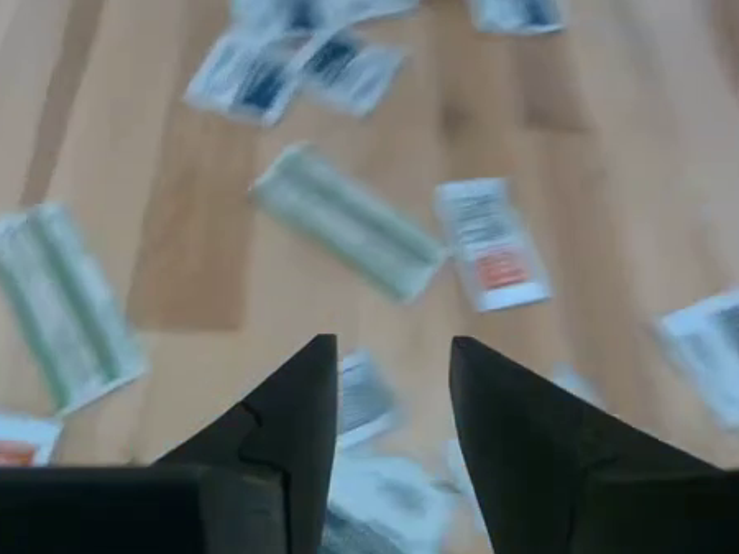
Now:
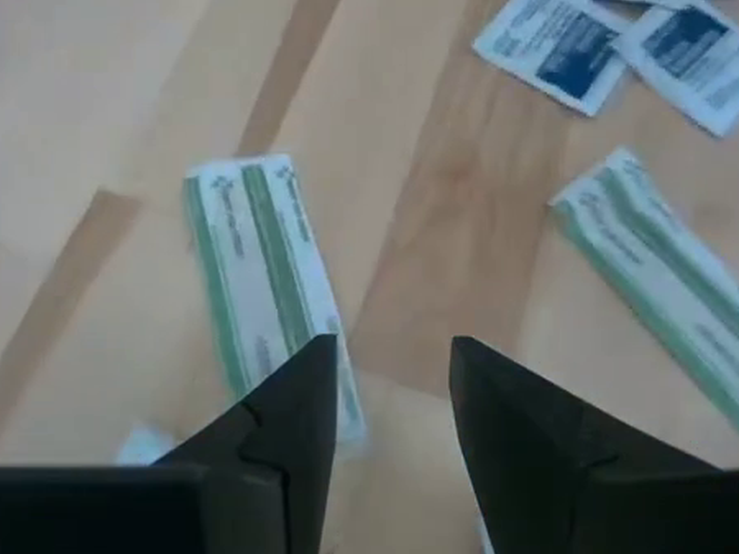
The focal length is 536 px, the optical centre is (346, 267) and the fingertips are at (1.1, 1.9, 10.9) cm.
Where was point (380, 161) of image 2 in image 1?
[129, 188]
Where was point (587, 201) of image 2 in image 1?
[278, 182]
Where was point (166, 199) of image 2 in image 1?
out of view
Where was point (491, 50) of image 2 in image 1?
[198, 95]
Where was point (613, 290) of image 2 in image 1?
[303, 237]
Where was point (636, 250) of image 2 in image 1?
[316, 206]
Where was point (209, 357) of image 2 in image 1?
[23, 352]
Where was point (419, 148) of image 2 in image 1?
[156, 174]
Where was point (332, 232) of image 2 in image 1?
[101, 244]
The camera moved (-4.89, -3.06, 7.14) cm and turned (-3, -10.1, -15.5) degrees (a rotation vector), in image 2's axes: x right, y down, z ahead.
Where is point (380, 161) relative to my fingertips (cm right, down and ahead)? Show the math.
Match in image 1: (129, 188)
Lens distortion: small
With the camera's turn undone = (129, 188) rotated by (3, 10.1, 15.5) degrees = (261, 123)
Shift in x = 261 - 380 = -119 px
Pixels from centre = 261 - 346 = -85 px
Depth = (focal length × move right - pixels from centre × move ahead) / shift = (536 × (-4.89) - (-85) × 7.14) / (-119) = (-2621.04 - (-606.9)) / (-119) = -2014.14 / (-119) = 16.9 cm
Right of the camera = (x - centre x) × depth / focal length = (380 - 346) × 16.9 / 536 = 1.1 cm
Down from the camera = (y - centre y) × depth / focal length = (161 - 267) × 16.9 / 536 = -3.3 cm
From the fingertips = (right, down, depth) - fingertips = (1.1, -3.3, 16.9) - (1.1, 1.9, 10.9) = (0.0, -5.2, 6.0) cm
Between the fingers? no
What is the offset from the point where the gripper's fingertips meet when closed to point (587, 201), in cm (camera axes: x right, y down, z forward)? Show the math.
Match in image 1: (278, 182)
Lens distortion: small
With the camera's turn undone = (278, 182) rotated by (3, 10.1, 15.5) degrees = (401, 151)
Shift in x = 401 - 587 = -186 px
Pixels from centre = 401 - 346 = 55 px
Depth = (focal length × move right - pixels from centre × move ahead) / shift = (536 × (-4.89) - 55 × 7.14) / (-186) = (-2621.04 - 392.7) / (-186) = -3013.74 / (-186) = 16.2 cm
Right of the camera = (x - centre x) × depth / focal length = (587 - 346) × 16.2 / 536 = 7.3 cm
Down from the camera = (y - centre y) × depth / focal length = (201 - 267) × 16.2 / 536 = -2.0 cm
From the fingertips = (right, down, depth) - fingertips = (7.3, -2.0, 16.2) - (1.1, 1.9, 10.9) = (6.2, -3.9, 5.3) cm
Between the fingers? no
